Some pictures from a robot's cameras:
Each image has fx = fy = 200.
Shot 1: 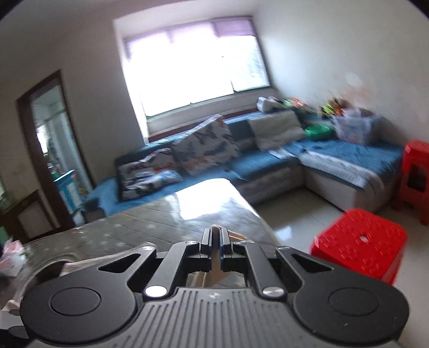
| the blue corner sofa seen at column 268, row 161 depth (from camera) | 1.71 meters |
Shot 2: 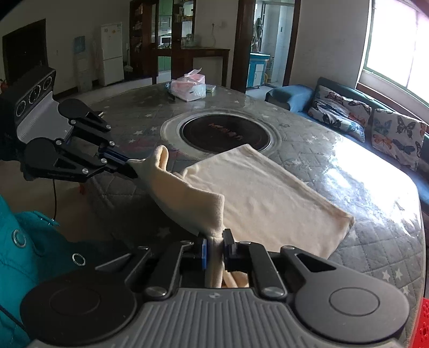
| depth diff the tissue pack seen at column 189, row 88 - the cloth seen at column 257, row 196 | 0.32 meters |
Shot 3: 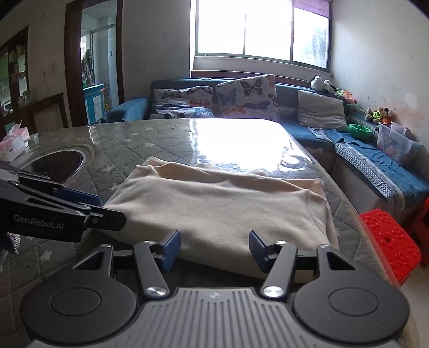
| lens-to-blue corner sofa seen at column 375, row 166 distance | 1.08 meters |
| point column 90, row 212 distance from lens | 0.14 meters |
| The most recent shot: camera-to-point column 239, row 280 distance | 0.16 meters |
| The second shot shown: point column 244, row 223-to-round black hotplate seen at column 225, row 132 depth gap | 0.23 meters |
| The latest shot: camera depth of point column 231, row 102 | 1.83 meters |
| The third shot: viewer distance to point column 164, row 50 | 1.72 meters |
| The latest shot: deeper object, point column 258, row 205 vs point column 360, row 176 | point column 360, row 176 |
